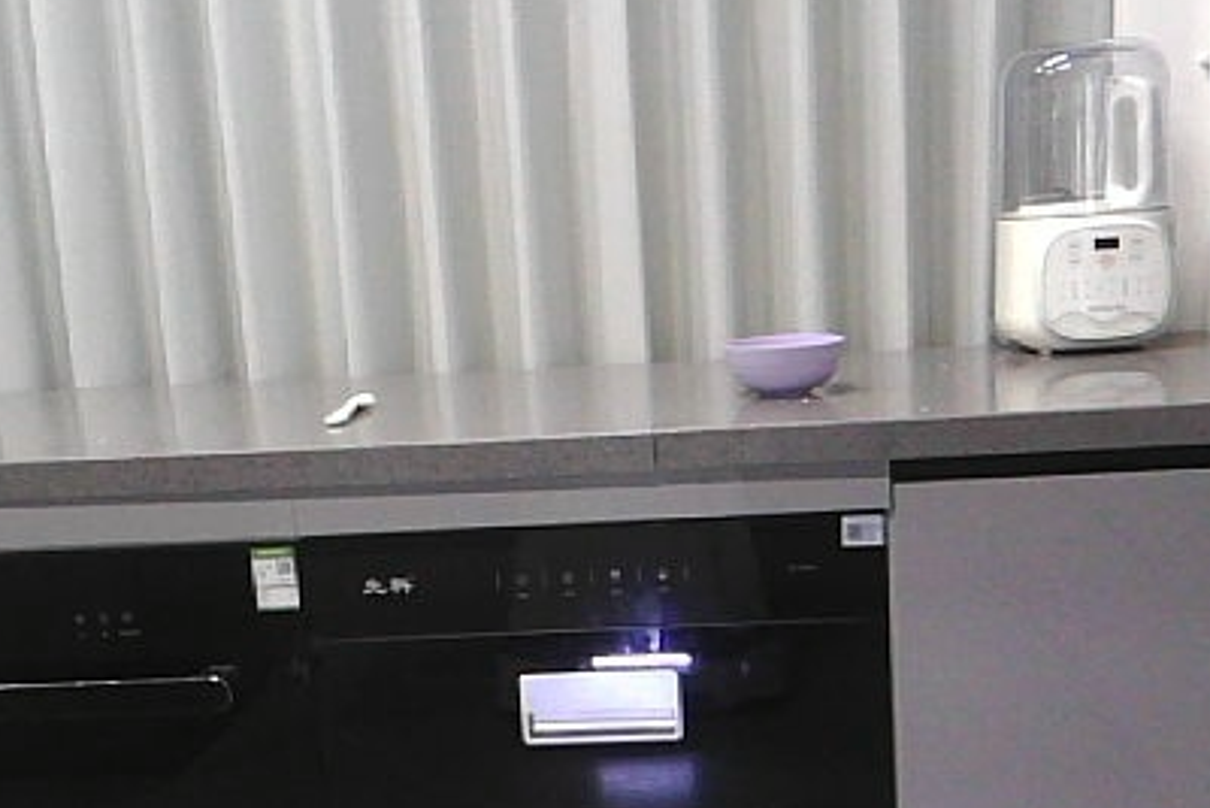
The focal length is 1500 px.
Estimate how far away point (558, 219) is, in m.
2.05
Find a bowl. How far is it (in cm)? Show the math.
Position in the image: (781, 364)
Edge pixels: (730, 364), (836, 364)
Size in the image = 836 - 730 = 106 px
Real size: about 11.2 cm
Distance = focal length * real size / size in the image = 1500 * 11.2 / 106 = 158.5 cm
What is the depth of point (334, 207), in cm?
204.2
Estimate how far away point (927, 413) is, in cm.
144.1
